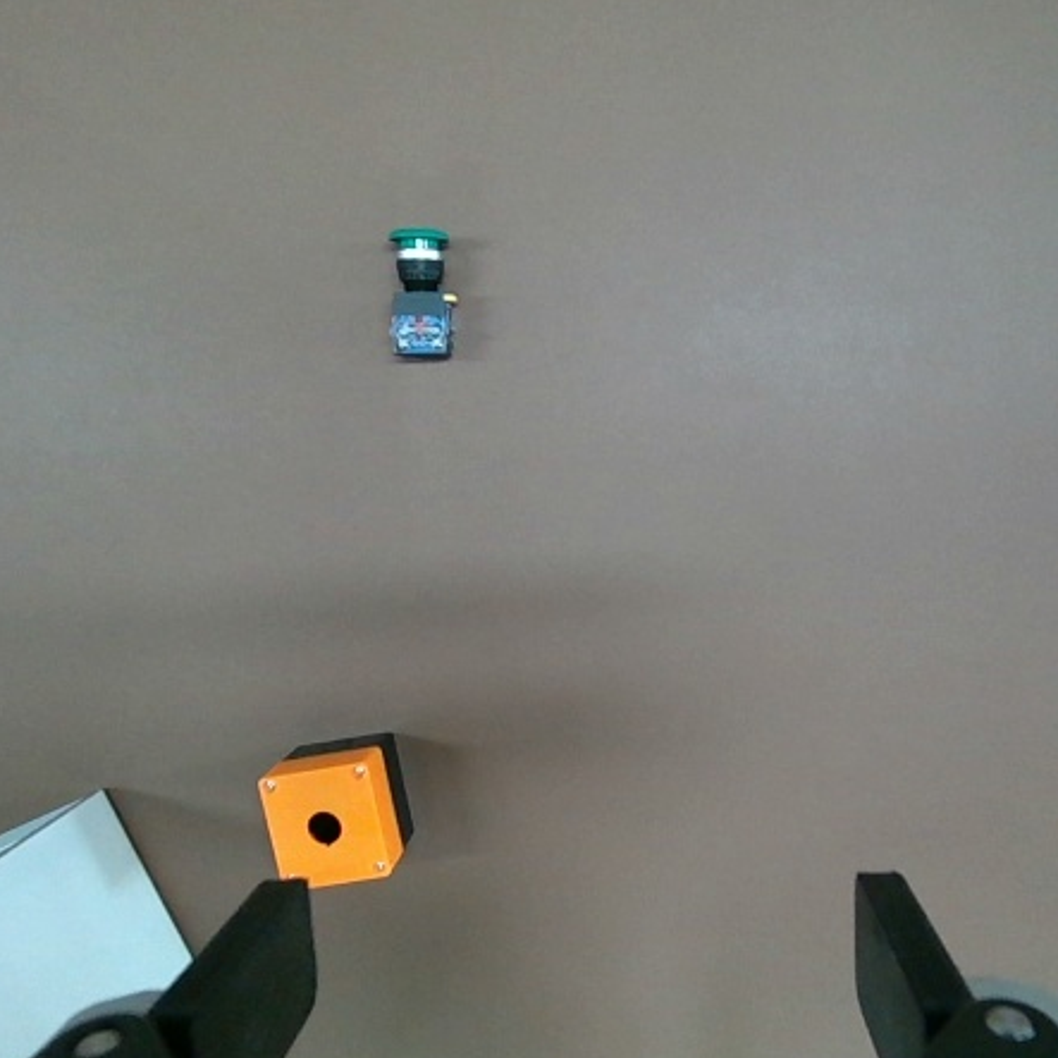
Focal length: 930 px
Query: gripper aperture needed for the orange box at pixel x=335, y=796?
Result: 8.7 cm
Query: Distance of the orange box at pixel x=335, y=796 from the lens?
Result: 59.5 cm
